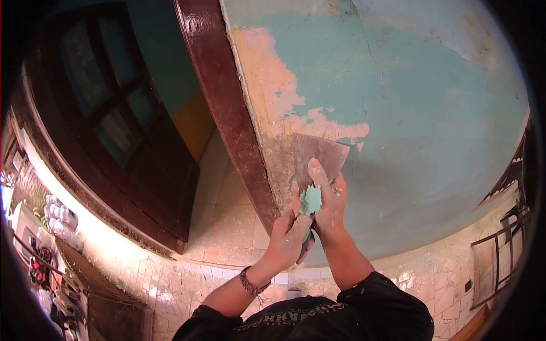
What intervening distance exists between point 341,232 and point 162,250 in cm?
146.7

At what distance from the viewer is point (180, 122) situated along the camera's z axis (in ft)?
6.695

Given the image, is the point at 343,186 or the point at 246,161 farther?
the point at 246,161

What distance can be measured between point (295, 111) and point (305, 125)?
2.9 centimetres

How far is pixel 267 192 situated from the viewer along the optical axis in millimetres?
380

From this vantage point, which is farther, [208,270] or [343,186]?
[208,270]

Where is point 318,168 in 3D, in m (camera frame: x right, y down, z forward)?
(0.074, 0.001, 0.257)

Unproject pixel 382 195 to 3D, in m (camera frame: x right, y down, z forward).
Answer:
(0.285, 0.071, 0.368)

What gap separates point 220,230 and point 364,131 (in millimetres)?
1353

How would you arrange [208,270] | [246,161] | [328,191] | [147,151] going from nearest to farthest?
1. [328,191]
2. [246,161]
3. [147,151]
4. [208,270]

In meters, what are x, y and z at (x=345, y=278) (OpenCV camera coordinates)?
(0.156, 0.229, 0.282)

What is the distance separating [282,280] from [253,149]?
1233 mm

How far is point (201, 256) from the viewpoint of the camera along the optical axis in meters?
1.170

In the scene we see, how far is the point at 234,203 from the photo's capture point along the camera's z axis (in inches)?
57.76

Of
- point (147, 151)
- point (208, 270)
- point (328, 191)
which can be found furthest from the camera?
point (208, 270)

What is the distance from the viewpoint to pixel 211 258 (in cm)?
116.6

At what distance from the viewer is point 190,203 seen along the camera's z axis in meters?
1.509

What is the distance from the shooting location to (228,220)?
1380 mm

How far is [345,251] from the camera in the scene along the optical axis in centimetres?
25.8

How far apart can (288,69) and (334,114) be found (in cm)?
9.3

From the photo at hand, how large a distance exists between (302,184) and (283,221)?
0.213 ft

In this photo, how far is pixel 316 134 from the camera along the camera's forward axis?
25.9cm

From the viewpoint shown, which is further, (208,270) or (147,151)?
(208,270)
